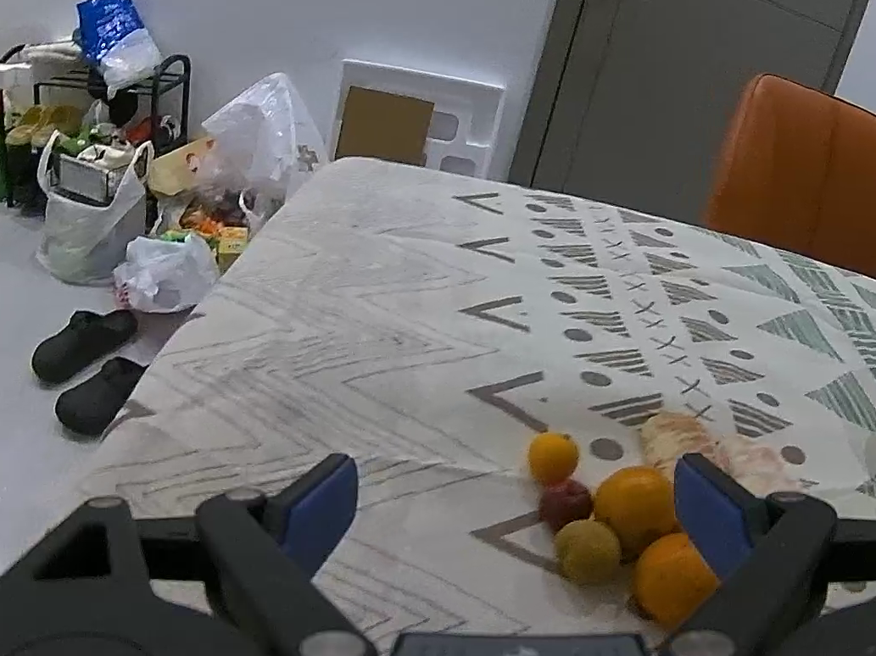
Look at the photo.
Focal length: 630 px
the yellow-green fruit at x=587, y=552 physical width (millimeters) = 27
the orange chair or the yellow-green fruit at x=587, y=552 in front = yellow-green fruit
the small red fruit at x=566, y=501 camera range (millimeters) = 264
